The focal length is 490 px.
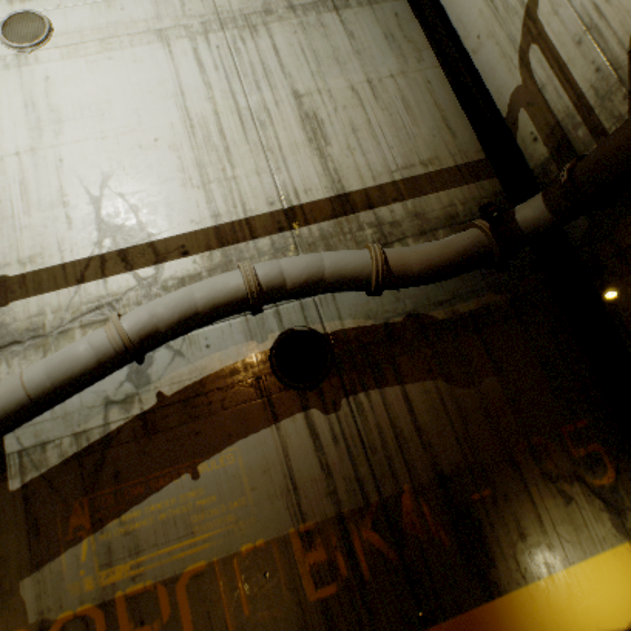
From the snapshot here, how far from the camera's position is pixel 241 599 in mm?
5903

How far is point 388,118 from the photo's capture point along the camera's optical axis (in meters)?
7.73

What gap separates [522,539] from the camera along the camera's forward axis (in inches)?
252

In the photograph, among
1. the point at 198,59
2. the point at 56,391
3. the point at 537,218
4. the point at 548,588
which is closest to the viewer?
the point at 56,391

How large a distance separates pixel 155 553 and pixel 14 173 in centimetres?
543

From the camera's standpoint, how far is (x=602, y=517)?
6.57 m

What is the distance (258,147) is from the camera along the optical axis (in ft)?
24.1

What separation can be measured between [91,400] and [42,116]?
438 cm

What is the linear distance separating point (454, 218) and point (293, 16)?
4538mm

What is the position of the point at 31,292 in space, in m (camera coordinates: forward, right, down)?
(6.44, -3.78, -0.33)

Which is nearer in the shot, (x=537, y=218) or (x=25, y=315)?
(x=537, y=218)

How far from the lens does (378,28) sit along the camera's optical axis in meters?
8.19

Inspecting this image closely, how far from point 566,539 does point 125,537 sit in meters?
5.24

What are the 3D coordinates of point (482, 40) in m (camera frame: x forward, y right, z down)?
(7.22, 2.56, -4.24)

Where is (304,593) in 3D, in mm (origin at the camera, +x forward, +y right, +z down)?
(5993, -139, 3081)

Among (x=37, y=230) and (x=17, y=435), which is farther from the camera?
(x=37, y=230)

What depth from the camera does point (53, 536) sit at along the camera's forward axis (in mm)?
5829

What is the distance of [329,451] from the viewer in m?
6.39

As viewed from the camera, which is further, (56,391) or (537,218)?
(537,218)

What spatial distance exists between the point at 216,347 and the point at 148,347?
1261mm

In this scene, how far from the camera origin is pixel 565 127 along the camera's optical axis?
6.29 m

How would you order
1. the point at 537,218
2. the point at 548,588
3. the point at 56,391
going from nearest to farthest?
1. the point at 56,391
2. the point at 537,218
3. the point at 548,588

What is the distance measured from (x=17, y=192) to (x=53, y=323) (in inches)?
81.2
